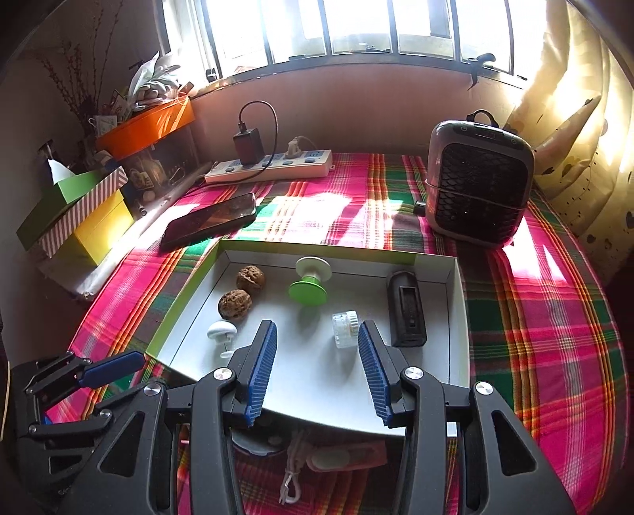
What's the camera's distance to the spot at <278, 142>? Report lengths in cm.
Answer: About 53.4 cm.
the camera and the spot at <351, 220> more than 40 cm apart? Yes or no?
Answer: No.
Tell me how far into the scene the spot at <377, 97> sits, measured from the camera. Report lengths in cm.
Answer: About 41.0 cm.
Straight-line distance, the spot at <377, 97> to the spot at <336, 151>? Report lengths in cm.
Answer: About 16.2 cm.
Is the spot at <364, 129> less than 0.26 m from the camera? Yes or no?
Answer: No.
